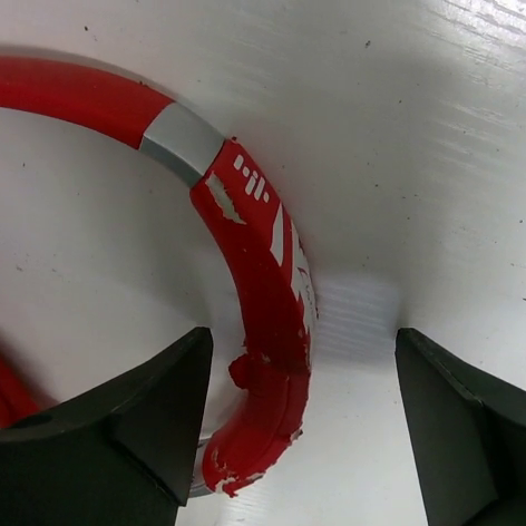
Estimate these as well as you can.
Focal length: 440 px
The Euclidean distance from the gripper fingertips to the headphones is 67 mm.
